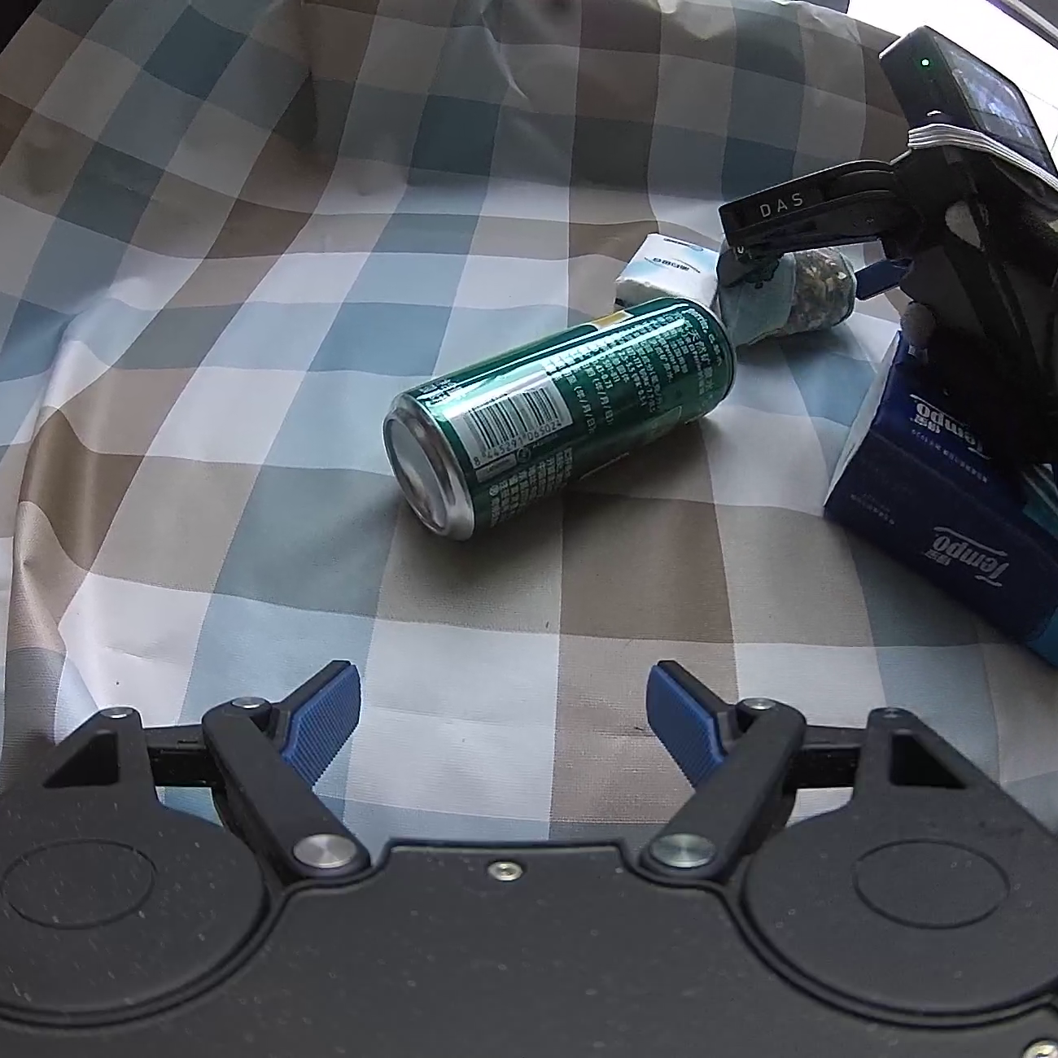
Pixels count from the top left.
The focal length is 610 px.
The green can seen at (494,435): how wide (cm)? Something like 5.0 cm.
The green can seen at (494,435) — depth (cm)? 18.9 cm from the camera.
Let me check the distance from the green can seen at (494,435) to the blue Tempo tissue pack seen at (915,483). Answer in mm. About 163 mm.
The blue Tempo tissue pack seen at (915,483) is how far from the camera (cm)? About 19.7 cm from the camera.
